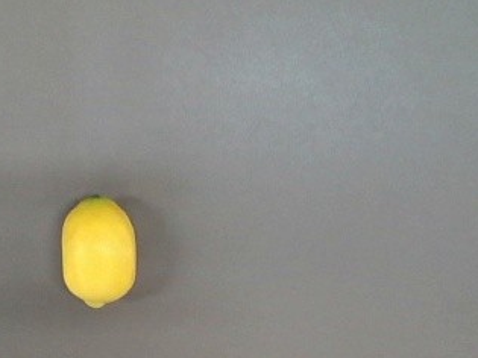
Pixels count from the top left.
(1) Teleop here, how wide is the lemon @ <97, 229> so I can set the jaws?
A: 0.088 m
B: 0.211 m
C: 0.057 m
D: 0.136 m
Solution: C: 0.057 m
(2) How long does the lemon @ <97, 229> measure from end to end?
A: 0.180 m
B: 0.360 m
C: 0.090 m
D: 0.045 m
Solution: C: 0.090 m
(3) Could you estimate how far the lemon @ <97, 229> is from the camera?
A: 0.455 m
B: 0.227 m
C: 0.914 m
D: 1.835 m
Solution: A: 0.455 m
